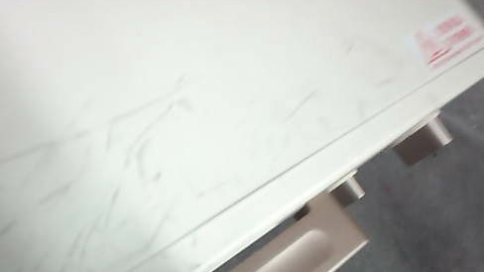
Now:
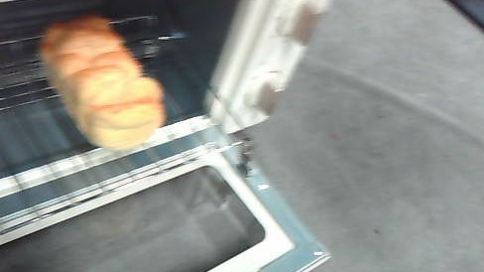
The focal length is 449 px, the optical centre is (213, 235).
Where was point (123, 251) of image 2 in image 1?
out of view
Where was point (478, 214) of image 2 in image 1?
out of view
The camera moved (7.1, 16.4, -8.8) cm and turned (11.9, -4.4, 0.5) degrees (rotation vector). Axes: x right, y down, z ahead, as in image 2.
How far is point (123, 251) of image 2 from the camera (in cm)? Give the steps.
Same point in image 1: out of view, so can't triangulate
Depth ≈ 37.8 cm
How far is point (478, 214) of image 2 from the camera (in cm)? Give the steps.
Same point in image 1: out of view, so can't triangulate
Depth ≈ 53.3 cm
